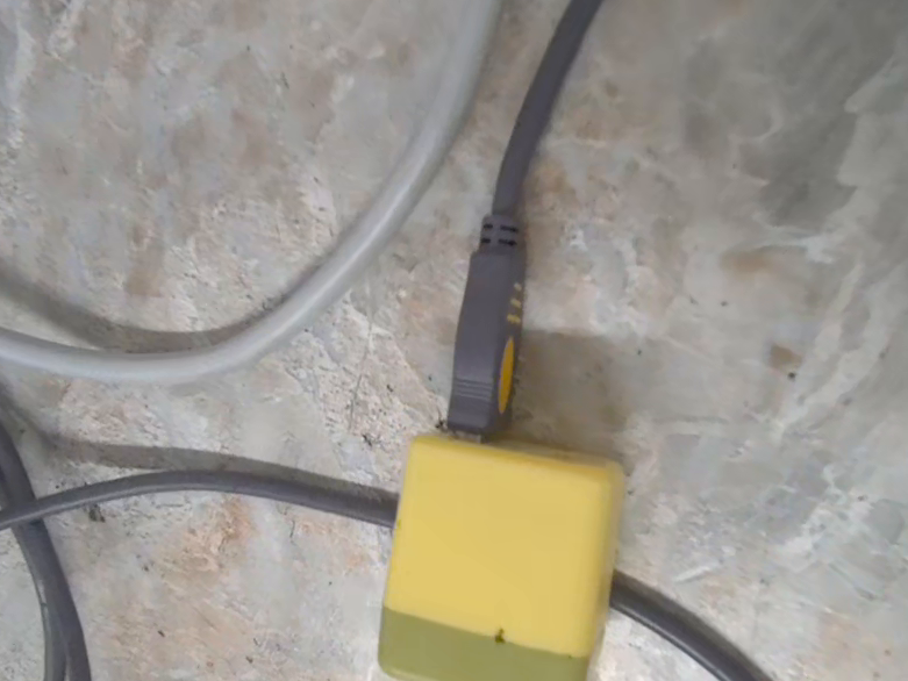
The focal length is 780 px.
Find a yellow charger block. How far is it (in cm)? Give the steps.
Location: (503, 536)
Edges: (390, 560), (608, 595)
Apparent span = √((608 - 390)² + (595 - 560)²) = 221 px
Physical span ≈ 4.2 cm
Distance from the camera = focal length × physical span / apparent span = 780 × 4.2 / 221 = 14.8 cm
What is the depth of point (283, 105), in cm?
16.7
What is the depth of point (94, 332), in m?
0.20
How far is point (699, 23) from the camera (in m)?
0.14
